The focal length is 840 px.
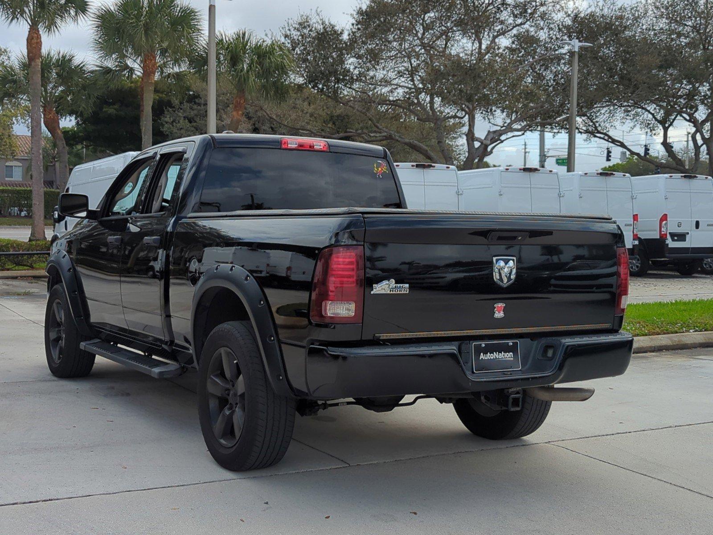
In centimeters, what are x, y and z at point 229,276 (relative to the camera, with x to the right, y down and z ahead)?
(-72, 5, 478)

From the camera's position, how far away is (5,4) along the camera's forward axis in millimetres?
22781

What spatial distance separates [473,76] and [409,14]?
3.09 m

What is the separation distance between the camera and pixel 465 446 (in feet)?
18.5

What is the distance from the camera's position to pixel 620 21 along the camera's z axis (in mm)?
32062

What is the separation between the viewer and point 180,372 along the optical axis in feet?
18.7

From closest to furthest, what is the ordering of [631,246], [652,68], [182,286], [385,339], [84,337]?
[385,339] < [182,286] < [84,337] < [631,246] < [652,68]

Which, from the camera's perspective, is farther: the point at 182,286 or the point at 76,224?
the point at 76,224

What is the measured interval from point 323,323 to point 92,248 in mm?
3440

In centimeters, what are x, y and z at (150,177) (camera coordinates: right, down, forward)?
(-157, -69, 642)

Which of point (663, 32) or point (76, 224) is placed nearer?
point (76, 224)

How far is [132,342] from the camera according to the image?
650cm

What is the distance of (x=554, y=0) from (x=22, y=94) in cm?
2092

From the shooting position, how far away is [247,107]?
34.8m

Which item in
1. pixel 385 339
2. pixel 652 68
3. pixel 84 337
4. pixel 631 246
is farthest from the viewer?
pixel 652 68

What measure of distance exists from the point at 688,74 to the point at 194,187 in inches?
1167

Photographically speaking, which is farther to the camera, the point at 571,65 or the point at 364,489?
the point at 571,65

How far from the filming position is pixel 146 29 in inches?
933

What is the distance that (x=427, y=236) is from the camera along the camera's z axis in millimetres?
4281

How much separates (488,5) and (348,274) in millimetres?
27529

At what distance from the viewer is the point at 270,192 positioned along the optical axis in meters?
6.00

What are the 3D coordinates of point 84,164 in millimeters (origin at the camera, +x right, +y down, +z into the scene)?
(-6236, -2358, 19375)

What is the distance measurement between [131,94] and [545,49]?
25.6 metres
